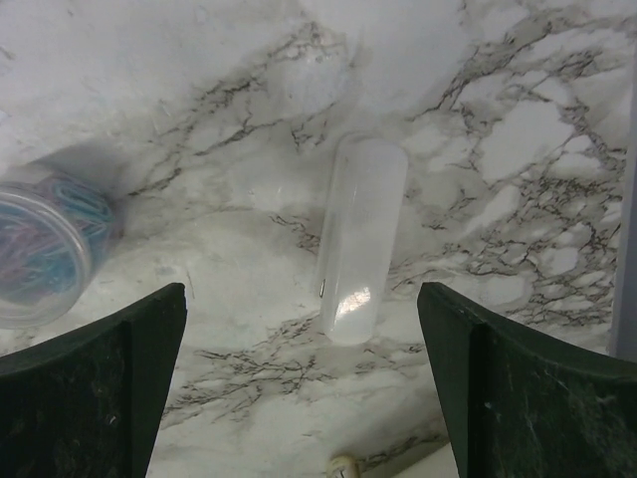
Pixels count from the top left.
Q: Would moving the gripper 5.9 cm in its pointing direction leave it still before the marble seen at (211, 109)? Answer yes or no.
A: Yes.
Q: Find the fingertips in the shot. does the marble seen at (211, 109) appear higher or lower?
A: Higher.
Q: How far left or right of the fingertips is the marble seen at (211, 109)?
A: Left 4.5 cm.
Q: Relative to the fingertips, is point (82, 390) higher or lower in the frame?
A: Lower.
